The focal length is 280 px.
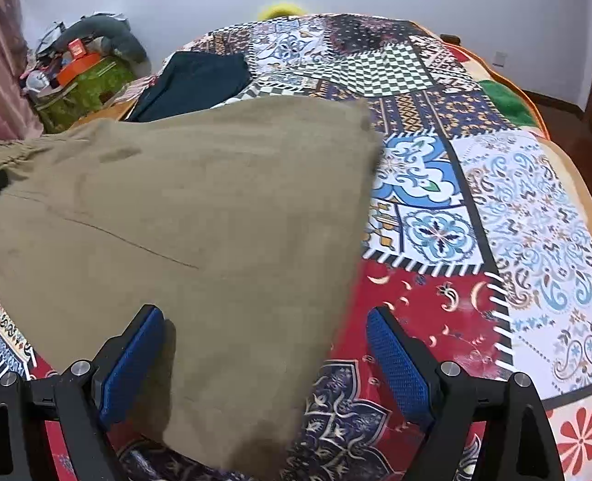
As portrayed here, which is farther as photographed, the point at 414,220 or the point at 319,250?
the point at 414,220

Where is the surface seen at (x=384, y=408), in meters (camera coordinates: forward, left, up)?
(0.117, -0.045, -0.081)

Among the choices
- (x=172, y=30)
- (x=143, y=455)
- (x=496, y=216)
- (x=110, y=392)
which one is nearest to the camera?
(x=110, y=392)

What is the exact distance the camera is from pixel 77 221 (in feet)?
0.478

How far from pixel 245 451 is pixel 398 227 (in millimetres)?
175

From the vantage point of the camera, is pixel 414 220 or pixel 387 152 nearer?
pixel 414 220

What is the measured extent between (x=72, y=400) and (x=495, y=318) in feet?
0.654

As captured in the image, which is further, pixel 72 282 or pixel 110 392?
pixel 72 282

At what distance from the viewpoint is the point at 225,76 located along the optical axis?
49.0cm

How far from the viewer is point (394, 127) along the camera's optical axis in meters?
0.327

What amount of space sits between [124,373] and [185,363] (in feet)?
0.129

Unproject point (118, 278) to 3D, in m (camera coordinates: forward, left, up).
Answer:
(0.126, 0.092, -0.020)

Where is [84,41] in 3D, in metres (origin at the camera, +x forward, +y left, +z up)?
(0.959, 1.152, 1.135)

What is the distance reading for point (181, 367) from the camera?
0.339ft

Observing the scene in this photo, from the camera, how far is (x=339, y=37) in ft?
1.714

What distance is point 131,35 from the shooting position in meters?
1.140

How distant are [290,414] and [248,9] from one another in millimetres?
1656

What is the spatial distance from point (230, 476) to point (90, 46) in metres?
1.879

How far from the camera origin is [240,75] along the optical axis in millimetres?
500

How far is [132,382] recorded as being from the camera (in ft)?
0.231

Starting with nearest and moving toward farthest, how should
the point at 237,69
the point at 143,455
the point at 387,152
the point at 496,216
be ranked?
the point at 143,455, the point at 496,216, the point at 387,152, the point at 237,69

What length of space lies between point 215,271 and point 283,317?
41 millimetres

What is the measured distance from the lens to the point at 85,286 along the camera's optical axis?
0.119 metres
